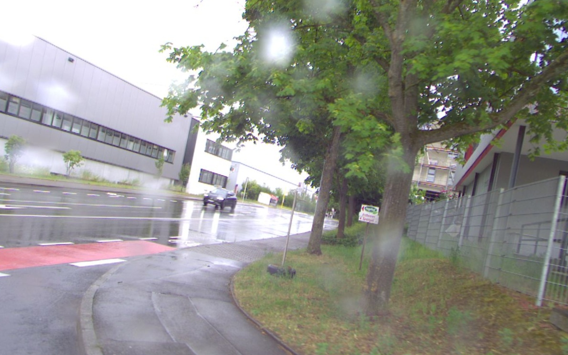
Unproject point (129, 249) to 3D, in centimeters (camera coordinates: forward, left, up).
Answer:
(1124, 376, -168)

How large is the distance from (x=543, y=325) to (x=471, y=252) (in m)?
4.57

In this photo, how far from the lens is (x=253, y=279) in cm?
895

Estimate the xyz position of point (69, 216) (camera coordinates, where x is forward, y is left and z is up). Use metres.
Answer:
(15.12, 7.04, -1.23)

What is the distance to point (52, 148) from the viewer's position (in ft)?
119

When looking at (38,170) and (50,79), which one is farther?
(50,79)

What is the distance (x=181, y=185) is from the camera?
5481cm

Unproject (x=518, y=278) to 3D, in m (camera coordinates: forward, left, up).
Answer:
(7.77, -3.78, -1.59)

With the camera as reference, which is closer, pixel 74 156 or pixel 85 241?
pixel 85 241

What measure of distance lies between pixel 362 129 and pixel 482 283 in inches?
145

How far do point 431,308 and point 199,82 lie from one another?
452 cm

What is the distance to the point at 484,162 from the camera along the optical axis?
67.6 feet

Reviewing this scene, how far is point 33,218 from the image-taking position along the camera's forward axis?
13084 millimetres

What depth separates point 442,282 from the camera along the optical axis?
858 cm

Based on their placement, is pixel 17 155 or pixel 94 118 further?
pixel 94 118

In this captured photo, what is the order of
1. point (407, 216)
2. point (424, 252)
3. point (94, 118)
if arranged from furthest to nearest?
point (94, 118), point (424, 252), point (407, 216)

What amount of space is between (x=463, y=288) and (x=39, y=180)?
25.5 m

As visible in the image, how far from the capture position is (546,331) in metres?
4.95

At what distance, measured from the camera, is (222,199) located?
40571 millimetres

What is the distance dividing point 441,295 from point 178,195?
38.9 meters

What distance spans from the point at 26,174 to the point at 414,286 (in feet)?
92.1

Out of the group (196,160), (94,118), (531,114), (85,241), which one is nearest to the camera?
(531,114)

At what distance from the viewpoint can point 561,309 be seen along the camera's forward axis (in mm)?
5634
